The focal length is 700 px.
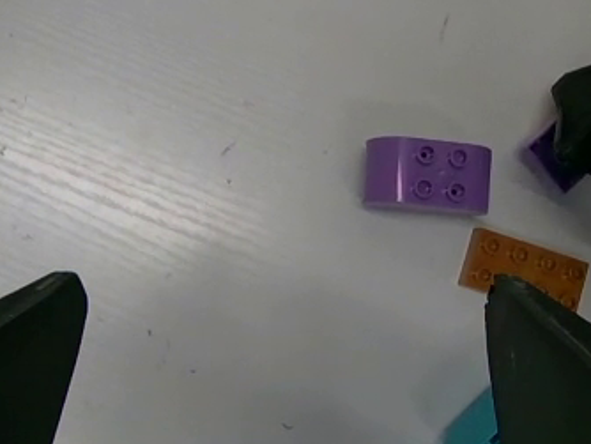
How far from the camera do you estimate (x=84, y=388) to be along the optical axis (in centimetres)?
33.4

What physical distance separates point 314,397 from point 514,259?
0.123m

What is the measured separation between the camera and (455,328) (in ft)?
1.181

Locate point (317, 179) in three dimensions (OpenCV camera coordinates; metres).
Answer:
(0.011, -0.022, 0.355)

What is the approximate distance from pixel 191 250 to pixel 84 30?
0.122 m

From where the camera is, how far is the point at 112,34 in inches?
13.60

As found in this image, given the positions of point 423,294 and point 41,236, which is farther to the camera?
point 423,294

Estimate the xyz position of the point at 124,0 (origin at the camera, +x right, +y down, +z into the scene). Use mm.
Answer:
(-86, -111, 347)

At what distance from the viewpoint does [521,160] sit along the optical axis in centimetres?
37.1

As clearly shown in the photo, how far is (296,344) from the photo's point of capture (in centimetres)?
34.8

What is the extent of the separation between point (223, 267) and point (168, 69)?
0.103 metres

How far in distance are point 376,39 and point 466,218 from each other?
0.105 metres

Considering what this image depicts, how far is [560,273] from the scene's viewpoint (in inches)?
14.27

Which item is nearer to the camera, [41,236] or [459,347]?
[41,236]

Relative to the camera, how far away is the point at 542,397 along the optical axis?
10.8cm

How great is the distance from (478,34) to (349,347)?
18.0 centimetres

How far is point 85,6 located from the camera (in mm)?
344

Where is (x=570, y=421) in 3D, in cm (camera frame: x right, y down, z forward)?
(3.8, 2.8, 9.6)

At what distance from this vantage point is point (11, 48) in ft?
1.110

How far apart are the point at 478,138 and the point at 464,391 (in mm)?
132
